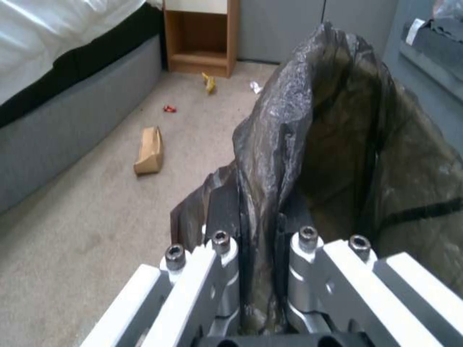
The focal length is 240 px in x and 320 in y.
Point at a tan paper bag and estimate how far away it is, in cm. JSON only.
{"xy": [150, 150], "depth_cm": 85.1}
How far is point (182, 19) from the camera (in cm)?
161.1
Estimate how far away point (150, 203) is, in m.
0.751
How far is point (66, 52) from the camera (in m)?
0.772
